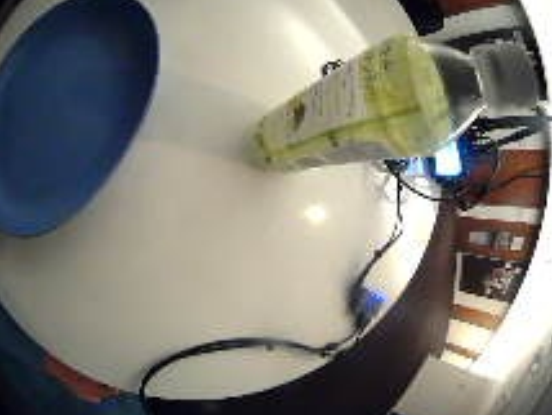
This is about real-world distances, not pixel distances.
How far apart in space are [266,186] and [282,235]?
0.052 metres

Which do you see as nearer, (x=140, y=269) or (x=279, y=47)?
(x=140, y=269)

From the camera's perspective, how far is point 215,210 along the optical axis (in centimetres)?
16.6

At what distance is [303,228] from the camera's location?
0.687 ft

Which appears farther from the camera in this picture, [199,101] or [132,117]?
[199,101]

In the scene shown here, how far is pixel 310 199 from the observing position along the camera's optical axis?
21.7 centimetres

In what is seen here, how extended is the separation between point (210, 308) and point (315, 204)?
153 mm

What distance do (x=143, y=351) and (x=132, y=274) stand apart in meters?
0.073

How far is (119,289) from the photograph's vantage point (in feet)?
0.402

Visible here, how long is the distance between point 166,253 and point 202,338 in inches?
3.36

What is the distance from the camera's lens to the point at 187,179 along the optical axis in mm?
156

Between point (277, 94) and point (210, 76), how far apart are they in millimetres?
77

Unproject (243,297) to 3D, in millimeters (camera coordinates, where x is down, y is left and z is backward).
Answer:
(85, 31, -174)

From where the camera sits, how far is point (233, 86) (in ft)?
0.585

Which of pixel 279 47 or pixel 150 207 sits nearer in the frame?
pixel 150 207

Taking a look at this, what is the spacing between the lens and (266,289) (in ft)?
0.608

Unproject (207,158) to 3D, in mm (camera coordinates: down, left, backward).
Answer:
(-43, 60, -165)

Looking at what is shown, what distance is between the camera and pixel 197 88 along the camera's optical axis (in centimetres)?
16.0

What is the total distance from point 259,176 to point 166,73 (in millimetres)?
133

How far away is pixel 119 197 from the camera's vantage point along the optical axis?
5.03 inches

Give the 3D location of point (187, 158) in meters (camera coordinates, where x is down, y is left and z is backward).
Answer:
(-0.042, 0.076, -0.156)
